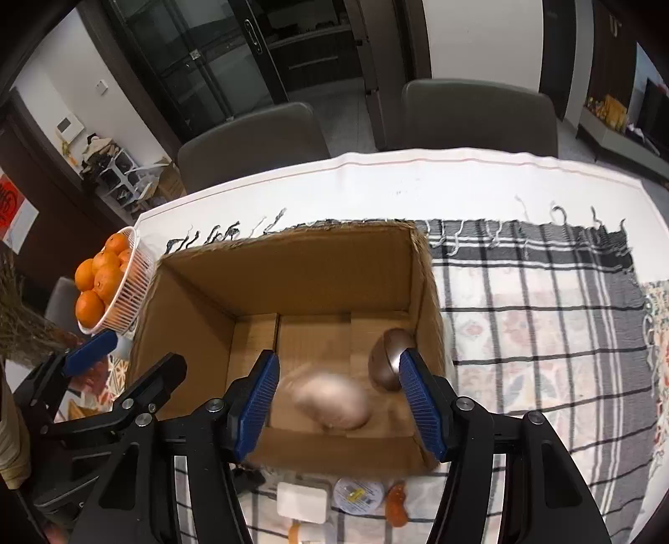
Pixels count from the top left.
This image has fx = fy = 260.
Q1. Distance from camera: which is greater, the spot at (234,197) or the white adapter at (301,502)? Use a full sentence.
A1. Of the spot at (234,197) and the white adapter at (301,502), the one farther from the camera is the spot at (234,197).

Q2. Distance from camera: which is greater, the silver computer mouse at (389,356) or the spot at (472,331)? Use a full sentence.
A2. Of the silver computer mouse at (389,356) and the spot at (472,331), the one farther from the camera is the spot at (472,331).

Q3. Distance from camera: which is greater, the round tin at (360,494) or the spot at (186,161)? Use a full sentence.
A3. Of the round tin at (360,494) and the spot at (186,161), the one farther from the camera is the spot at (186,161).

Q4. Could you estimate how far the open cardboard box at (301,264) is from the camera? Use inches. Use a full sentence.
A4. The depth of the open cardboard box at (301,264) is 8.1 in.

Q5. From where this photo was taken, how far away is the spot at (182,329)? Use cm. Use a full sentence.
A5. From where the picture was taken, the spot at (182,329) is about 22.6 cm away.

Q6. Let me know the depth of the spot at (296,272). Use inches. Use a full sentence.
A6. Relative to the camera, the spot at (296,272) sits at a depth of 8.5 in.

